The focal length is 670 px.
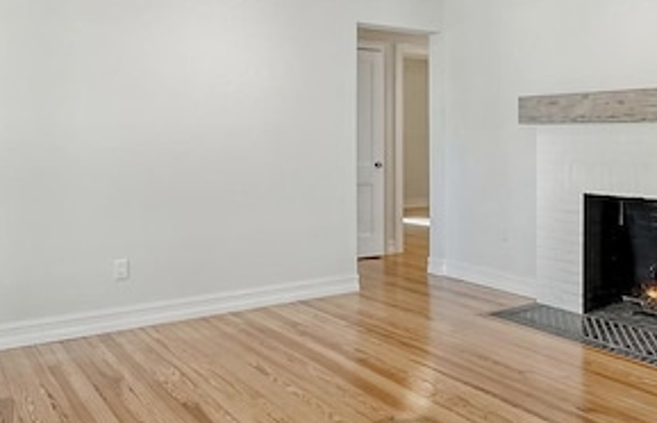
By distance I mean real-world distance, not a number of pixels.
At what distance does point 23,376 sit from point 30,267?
2.52ft

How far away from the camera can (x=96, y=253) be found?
4630 mm

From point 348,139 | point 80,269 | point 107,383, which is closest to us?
point 107,383

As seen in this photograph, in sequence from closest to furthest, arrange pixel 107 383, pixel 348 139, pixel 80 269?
pixel 107 383 < pixel 80 269 < pixel 348 139

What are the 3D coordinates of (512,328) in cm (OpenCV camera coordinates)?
(119, 74, 431)

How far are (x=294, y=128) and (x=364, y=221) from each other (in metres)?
2.07

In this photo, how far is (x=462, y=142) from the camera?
5.77 m

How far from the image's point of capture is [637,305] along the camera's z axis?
451 cm

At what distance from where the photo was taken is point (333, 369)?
3.73m

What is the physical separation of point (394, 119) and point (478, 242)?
191cm

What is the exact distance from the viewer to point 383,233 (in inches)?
280

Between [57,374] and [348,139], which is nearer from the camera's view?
[57,374]

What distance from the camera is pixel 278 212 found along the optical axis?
17.1ft

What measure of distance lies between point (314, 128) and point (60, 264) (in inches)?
75.9

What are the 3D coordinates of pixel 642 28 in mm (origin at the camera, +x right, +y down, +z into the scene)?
(2046, -1189, 4029)

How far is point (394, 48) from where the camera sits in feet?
22.9

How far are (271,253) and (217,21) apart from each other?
1724mm

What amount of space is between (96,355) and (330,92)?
242 centimetres

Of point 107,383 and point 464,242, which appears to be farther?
point 464,242

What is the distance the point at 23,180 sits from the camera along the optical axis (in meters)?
4.36

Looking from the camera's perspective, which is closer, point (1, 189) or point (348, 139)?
point (1, 189)

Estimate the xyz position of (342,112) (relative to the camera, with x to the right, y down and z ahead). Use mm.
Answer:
(128, -799, 5362)

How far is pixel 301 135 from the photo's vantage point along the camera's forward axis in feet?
17.2
